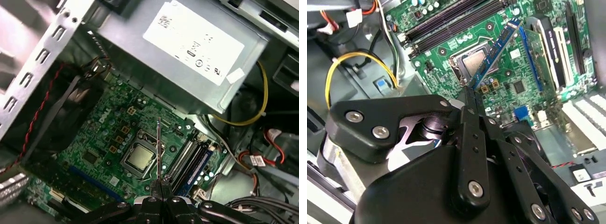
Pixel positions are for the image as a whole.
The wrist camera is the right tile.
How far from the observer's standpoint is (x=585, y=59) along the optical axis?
0.273 metres

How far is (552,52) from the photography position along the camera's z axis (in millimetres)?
201

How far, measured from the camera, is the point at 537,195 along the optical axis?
7.6cm

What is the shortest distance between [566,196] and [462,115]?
69mm

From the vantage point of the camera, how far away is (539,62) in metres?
0.232

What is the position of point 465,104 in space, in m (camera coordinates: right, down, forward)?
(0.007, -0.005, 0.142)

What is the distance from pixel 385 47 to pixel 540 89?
0.252 m

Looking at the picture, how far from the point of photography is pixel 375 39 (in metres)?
0.276

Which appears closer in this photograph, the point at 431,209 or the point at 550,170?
the point at 431,209

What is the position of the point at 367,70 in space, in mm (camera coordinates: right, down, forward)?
(-147, -66, 304)

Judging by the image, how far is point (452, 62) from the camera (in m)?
0.279

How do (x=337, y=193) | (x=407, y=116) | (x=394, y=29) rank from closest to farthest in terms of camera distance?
(x=407, y=116)
(x=337, y=193)
(x=394, y=29)

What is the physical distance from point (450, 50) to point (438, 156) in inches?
8.72

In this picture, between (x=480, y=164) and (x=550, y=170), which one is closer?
(x=480, y=164)

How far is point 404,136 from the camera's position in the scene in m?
0.099

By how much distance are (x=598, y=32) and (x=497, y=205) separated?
0.279 m

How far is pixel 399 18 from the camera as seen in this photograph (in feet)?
0.831

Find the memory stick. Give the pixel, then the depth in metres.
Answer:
[496, 49], 0.182 metres
